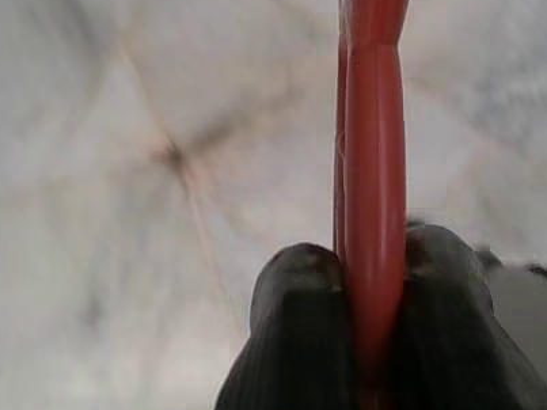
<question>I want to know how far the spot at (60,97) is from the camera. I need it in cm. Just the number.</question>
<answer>68</answer>
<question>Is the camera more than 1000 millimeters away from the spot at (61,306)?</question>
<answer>No</answer>
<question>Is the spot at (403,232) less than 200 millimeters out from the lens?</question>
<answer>Yes</answer>
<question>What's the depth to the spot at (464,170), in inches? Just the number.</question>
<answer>24</answer>
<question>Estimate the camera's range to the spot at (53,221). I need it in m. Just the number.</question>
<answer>0.69</answer>
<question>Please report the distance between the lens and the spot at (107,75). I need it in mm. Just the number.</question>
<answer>670</answer>
